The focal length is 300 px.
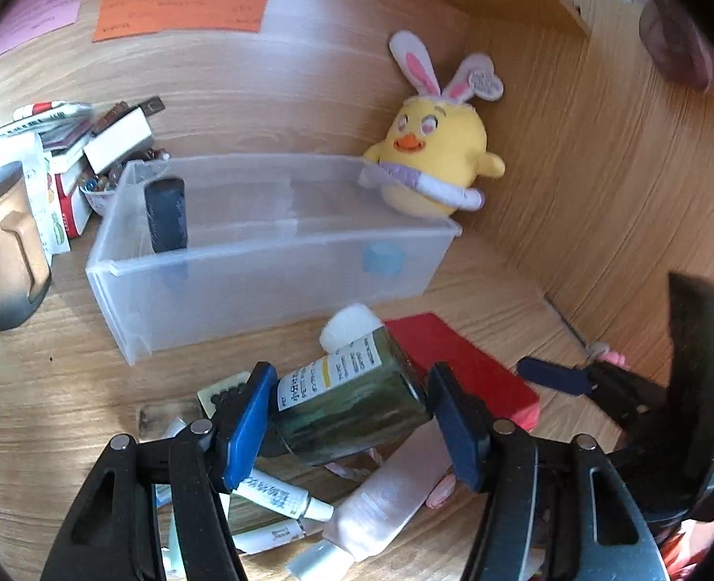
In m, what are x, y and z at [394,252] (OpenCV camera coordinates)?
(0.027, -0.027, 0.210)

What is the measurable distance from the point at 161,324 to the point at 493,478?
176 mm

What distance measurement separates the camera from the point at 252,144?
0.341 m

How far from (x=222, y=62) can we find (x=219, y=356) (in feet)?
1.066

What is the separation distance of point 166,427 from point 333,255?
5.47 inches

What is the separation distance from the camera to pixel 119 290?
115mm

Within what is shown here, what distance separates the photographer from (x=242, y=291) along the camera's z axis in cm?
16.5

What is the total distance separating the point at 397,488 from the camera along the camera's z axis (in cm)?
12.3

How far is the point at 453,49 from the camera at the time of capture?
351mm

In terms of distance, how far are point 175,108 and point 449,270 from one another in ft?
1.240

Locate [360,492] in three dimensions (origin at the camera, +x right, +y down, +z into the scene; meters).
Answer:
(0.002, 0.095, 0.118)

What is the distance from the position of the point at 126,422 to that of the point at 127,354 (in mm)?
43

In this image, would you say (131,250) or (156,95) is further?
(156,95)

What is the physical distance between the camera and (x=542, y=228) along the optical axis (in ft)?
1.094

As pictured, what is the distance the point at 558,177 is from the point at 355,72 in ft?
0.995

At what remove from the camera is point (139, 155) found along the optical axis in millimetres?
232

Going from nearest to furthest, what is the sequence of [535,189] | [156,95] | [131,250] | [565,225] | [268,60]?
[131,250], [156,95], [268,60], [565,225], [535,189]

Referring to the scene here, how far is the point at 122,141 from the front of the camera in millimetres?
195

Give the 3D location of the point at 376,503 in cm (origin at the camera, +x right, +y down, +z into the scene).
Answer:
(0.9, 10.1, 11.5)

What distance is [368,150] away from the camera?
42.3cm

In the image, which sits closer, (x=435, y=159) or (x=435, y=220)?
(x=435, y=220)

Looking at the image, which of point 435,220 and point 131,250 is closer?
point 131,250

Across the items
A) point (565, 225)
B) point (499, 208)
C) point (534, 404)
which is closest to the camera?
point (534, 404)
